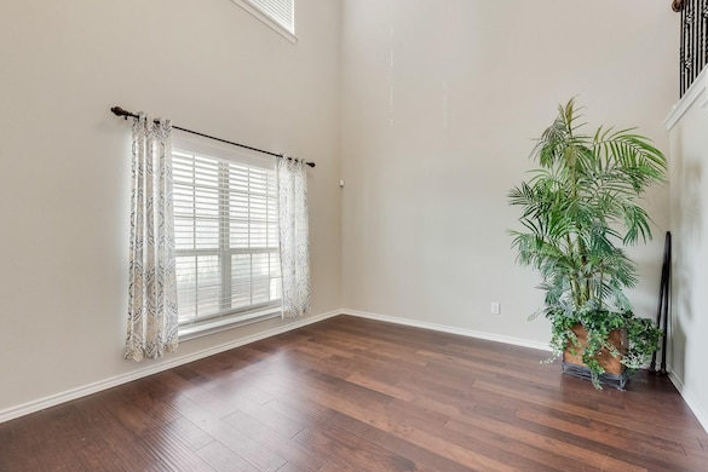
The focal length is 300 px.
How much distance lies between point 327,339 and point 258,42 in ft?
11.2

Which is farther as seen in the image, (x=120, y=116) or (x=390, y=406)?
(x=120, y=116)

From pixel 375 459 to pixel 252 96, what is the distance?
348 centimetres

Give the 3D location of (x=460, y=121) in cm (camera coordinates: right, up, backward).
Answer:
(124, 133, -357)

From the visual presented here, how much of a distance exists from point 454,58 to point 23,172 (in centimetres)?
406

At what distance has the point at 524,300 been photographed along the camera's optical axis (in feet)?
10.3

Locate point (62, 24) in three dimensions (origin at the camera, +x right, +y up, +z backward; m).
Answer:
(-2.03, 1.47, -2.18)

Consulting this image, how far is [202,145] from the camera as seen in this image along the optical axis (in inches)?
115

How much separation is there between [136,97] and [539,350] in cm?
432

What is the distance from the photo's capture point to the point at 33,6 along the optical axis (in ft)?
6.80

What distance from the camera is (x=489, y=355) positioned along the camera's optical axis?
2.90 m

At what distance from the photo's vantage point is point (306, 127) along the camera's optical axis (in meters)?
4.03

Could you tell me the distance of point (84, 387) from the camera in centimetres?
222

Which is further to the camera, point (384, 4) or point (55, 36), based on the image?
point (384, 4)

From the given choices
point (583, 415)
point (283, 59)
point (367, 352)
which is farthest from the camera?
point (283, 59)

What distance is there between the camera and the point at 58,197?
2.14m

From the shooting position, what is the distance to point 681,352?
219 cm

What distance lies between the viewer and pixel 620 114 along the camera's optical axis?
9.08 ft

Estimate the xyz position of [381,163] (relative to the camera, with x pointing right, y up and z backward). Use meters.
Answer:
(0.39, 0.98, -4.18)

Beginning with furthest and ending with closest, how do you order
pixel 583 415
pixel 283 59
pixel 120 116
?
pixel 283 59 → pixel 120 116 → pixel 583 415

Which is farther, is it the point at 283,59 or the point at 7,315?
the point at 283,59

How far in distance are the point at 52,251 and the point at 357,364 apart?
2433mm

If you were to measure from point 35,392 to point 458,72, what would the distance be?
473cm
